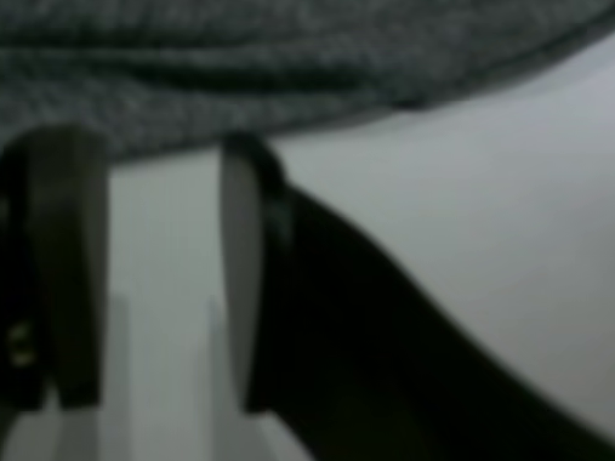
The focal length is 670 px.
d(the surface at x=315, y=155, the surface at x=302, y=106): 12 millimeters
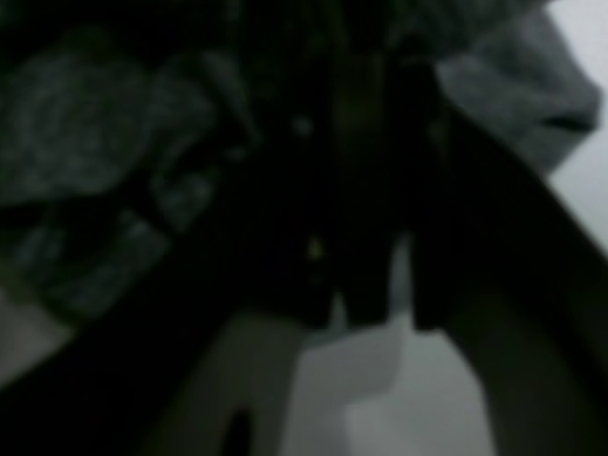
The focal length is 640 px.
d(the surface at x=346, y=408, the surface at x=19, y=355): 87 millimeters
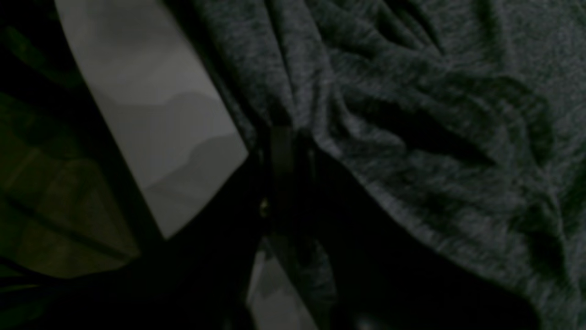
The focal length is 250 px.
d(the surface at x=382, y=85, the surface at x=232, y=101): 70 millimeters
